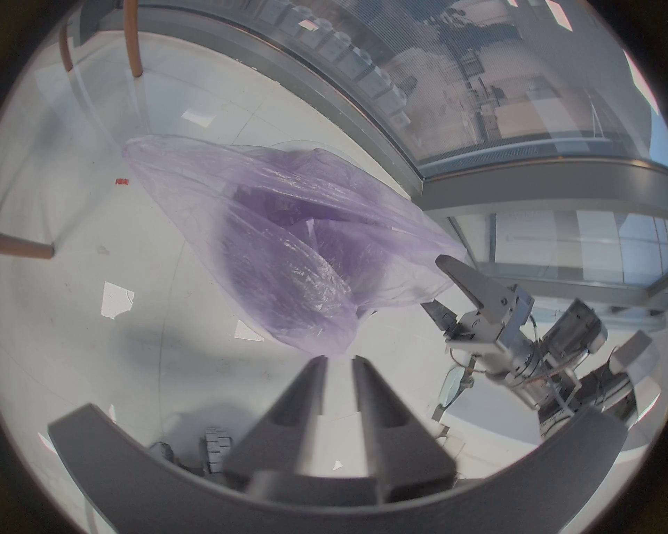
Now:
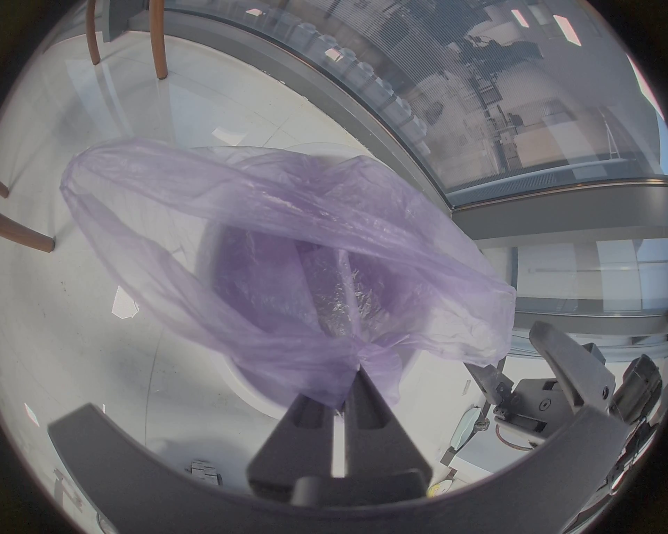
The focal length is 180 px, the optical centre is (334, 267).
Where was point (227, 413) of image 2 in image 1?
[231, 376]
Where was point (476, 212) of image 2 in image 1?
[445, 182]
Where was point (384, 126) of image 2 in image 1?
[354, 104]
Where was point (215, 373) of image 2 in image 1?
[217, 340]
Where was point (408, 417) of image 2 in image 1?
[393, 372]
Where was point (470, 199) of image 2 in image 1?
[439, 169]
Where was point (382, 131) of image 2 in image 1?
[351, 109]
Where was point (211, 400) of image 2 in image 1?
[216, 366]
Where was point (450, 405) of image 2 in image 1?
[433, 363]
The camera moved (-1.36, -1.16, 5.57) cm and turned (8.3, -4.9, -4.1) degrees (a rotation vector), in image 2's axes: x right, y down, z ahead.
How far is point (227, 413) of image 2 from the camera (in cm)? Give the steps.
In image 1: (231, 376)
Lens distortion: too large to triangulate
Depth ≈ 26.3 cm
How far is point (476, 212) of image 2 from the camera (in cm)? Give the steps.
In image 1: (445, 182)
Lens distortion: too large to triangulate
Depth ≈ 52.8 cm
